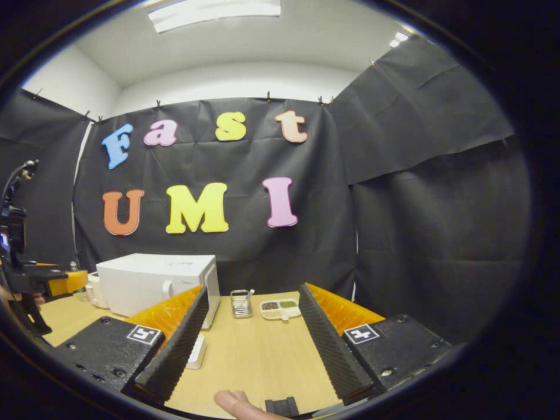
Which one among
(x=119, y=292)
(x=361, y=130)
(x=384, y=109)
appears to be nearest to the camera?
(x=119, y=292)

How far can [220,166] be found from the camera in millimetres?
1015

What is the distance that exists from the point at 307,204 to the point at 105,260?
1260 millimetres

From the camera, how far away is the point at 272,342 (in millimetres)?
439

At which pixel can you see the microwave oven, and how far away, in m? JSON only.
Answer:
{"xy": [151, 283], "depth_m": 0.442}

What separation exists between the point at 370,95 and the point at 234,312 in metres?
1.416

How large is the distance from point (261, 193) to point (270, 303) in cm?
64.9

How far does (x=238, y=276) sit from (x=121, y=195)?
2.915ft

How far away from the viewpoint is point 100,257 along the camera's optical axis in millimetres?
665

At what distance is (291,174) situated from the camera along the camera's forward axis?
1063 millimetres

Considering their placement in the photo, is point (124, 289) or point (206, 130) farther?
point (206, 130)

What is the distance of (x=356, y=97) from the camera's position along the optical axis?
912mm

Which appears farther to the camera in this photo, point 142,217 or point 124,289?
point 142,217

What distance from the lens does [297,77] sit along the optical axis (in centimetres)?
128.6

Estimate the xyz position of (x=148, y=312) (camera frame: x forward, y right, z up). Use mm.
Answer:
(78, -78, -74)

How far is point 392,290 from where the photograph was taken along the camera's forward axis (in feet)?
2.391

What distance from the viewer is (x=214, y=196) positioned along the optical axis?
97.8 cm

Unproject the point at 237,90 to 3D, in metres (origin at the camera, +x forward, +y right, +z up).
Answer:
(1.165, -0.278, 1.070)
